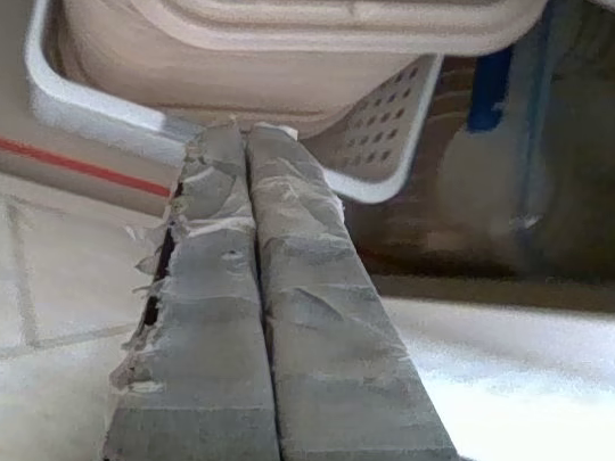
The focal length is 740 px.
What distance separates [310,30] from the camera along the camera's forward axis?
34.0cm

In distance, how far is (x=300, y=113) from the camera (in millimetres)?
487

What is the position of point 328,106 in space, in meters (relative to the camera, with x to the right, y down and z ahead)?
(0.012, -0.080, 0.481)

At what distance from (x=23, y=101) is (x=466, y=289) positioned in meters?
0.381

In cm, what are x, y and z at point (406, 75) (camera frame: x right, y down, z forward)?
(6.6, -10.8, 52.7)

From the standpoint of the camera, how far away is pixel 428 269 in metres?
0.621

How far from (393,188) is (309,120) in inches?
2.77

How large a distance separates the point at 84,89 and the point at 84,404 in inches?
14.28

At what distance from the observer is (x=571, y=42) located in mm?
546

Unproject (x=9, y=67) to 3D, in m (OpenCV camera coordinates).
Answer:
(-0.244, -0.134, 0.574)

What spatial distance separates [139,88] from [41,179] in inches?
7.67

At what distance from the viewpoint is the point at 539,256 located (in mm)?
532

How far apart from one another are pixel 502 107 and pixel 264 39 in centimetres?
25.3

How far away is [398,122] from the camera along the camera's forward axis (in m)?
0.514

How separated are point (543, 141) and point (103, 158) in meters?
0.328

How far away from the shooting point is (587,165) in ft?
1.820

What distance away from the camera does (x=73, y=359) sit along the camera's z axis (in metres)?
0.659

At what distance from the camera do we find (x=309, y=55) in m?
0.386
